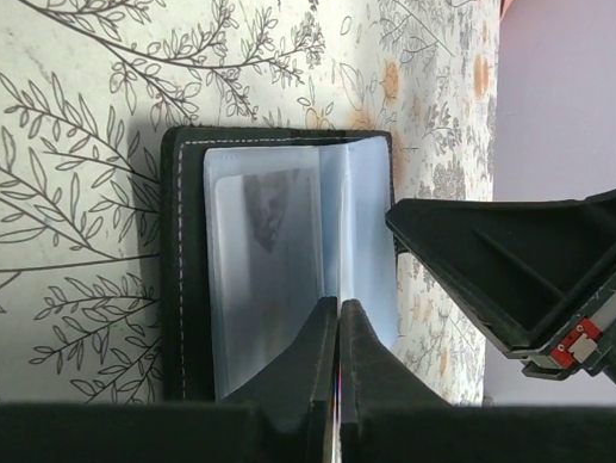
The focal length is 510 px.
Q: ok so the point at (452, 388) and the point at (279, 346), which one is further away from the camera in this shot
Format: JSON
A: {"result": "point at (452, 388)"}
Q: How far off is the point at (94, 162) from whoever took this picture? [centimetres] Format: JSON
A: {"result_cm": 10.5}
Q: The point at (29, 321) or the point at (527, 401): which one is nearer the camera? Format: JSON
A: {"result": "point at (29, 321)"}
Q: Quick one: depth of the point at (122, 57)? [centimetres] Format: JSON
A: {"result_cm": 11.0}
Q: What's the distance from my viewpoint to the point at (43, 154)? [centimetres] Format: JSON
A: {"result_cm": 9.5}
